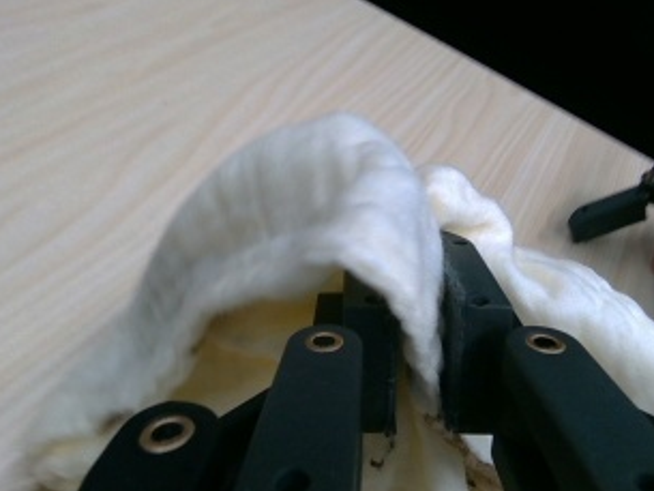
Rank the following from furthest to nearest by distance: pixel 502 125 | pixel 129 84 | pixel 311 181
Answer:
pixel 502 125
pixel 129 84
pixel 311 181

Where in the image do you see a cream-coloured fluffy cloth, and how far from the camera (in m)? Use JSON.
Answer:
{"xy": [305, 198], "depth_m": 0.105}

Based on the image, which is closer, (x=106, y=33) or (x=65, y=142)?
(x=65, y=142)

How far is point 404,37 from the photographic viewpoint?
1.163ft

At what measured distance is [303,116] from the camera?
0.275 metres

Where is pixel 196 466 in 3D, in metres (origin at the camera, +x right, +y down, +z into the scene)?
(-0.014, 0.025, 0.053)

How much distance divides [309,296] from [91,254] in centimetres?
13.7

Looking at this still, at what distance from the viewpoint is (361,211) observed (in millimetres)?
93

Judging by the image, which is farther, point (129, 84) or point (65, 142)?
point (129, 84)

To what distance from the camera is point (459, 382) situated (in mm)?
77

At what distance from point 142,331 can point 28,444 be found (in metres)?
0.049

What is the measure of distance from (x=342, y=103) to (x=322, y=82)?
0.073ft

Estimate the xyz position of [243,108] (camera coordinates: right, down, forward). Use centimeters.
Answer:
(-4.7, -7.9, 27.0)

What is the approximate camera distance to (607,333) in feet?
0.321

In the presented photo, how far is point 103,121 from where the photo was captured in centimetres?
24.3

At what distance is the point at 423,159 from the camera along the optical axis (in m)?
0.273

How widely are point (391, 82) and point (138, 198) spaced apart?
18.4 centimetres

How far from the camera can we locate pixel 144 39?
0.291 meters
